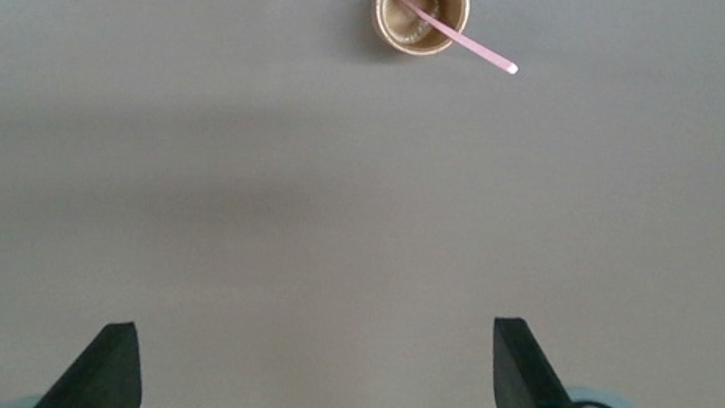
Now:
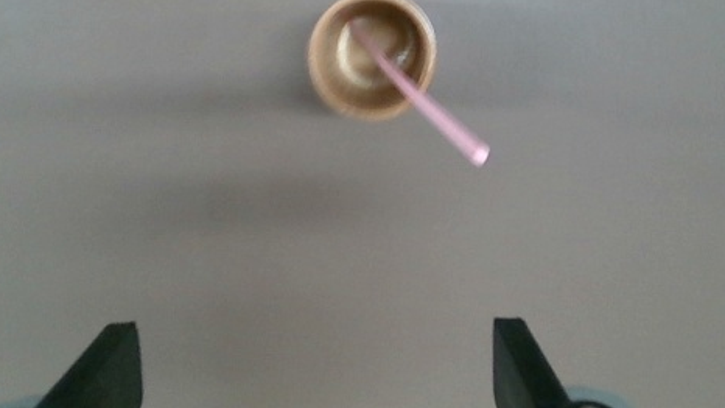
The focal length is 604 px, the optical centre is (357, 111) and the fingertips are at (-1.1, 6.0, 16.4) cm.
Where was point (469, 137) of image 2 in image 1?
[502, 63]
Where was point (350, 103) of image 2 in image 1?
[402, 46]
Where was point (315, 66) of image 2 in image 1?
[379, 14]
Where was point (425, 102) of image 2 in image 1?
[465, 39]
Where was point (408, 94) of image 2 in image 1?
[450, 35]
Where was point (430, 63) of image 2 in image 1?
[464, 16]
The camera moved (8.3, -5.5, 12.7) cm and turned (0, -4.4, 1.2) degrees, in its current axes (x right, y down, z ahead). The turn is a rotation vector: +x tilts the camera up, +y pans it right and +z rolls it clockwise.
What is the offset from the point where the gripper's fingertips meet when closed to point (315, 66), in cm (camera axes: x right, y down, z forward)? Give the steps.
Same point in image 1: (379, 14)
Lens distortion: small
With the camera's turn undone = (379, 14) rotated by (0, 4.4, -1.2) degrees = (424, 13)
Disparity in x = 424 - 315 = 109 px
Pixels from centre = 424 - 357 = 67 px
Depth = (focal length × move right - pixels from centre × move ahead) / disparity = (604 × 8.3 - 67 × 12.7) / 109 = (5013.2 - 850.9) / 109 = 4162.3 / 109 = 38.2 cm
Right of the camera = (x - centre x) × depth / focal length = (315 - 357) × 38.2 / 604 = -2.7 cm
Down from the camera = (y - centre y) × depth / focal length = (66 - 111) × 38.2 / 604 = -2.8 cm
Offset = (right, down, depth) - fingertips = (-2.7, -2.8, 38.2) - (-1.1, 6.0, 16.4) = (-1.6, -8.8, 21.8) cm
Between the fingers? no
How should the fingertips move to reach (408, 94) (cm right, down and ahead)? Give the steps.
Same point in image 1: (450, 35)
Lens distortion: small
With the camera's turn undone = (450, 35) rotated by (0, 4.4, -1.2) degrees = (496, 31)
Disparity in x = 496 - 408 = 88 px
Pixels from centre = 496 - 357 = 139 px
Depth = (focal length × move right - pixels from centre × move ahead) / disparity = (604 × 8.3 - 139 × 12.7) / 88 = (5013.2 - 1765.3) / 88 = 3247.9 / 88 = 36.9 cm
Right of the camera = (x - centre x) × depth / focal length = (408 - 357) × 36.9 / 604 = 3.1 cm
Down from the camera = (y - centre y) × depth / focal length = (94 - 111) × 36.9 / 604 = -1.0 cm
Offset = (right, down, depth) - fingertips = (3.1, -1.0, 36.9) - (-1.1, 6.0, 16.4) = (4.2, -7.0, 20.5) cm
Between the fingers? no
